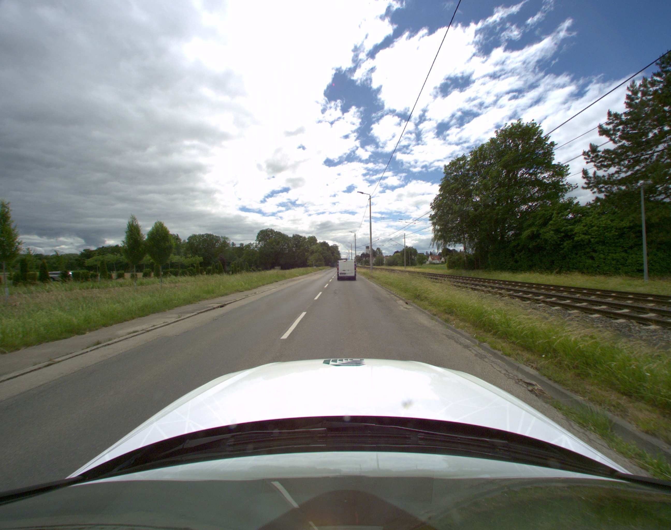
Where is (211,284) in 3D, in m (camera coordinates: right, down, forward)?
(-6.96, 1.11, 13.63)

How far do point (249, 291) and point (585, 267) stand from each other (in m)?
27.1

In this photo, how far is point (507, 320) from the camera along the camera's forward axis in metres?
4.26

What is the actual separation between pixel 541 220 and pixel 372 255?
16.1m

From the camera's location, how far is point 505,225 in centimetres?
2762

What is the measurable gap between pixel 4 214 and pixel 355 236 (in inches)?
1999

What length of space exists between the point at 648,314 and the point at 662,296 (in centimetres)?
444

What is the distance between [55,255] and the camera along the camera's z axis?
2807cm

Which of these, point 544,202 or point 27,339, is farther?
point 544,202

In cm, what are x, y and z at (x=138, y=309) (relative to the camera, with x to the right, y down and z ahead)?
(-655, 149, 817)

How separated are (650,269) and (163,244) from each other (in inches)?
1377

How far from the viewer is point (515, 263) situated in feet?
95.2

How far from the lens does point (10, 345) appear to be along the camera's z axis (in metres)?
4.98

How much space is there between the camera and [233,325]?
6.66 meters

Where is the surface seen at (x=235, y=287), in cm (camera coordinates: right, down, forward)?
(-670, 149, 1614)

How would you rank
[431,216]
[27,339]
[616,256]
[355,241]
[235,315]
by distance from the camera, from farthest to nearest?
[355,241], [431,216], [616,256], [235,315], [27,339]

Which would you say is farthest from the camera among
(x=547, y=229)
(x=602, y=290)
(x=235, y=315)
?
(x=547, y=229)

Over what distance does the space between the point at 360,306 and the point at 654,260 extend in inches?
858

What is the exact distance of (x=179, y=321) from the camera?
294 inches

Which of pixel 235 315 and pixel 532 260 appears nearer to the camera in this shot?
pixel 235 315

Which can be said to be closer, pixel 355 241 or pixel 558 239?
pixel 558 239

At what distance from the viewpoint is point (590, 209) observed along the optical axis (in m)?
23.1

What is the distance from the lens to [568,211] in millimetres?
22528
